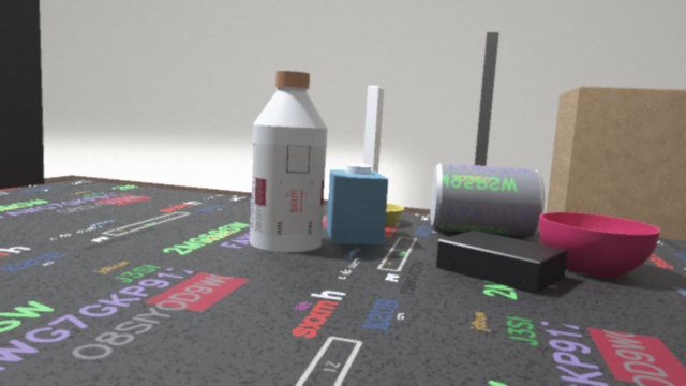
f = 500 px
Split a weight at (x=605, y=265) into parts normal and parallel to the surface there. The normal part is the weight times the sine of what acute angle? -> around 38°
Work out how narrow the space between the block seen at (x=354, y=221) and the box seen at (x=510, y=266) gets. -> around 2.9 in
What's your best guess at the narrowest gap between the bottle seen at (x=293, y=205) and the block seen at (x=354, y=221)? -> around 0.4 in
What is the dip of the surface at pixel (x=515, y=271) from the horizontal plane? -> around 90°
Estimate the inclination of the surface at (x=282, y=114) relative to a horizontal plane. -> around 57°
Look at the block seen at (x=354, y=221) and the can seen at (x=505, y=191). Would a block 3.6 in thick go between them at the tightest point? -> no
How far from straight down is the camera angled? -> around 82°
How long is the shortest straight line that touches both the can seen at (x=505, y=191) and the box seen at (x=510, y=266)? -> around 2.9 in
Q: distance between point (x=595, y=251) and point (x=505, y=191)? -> around 5.4 in
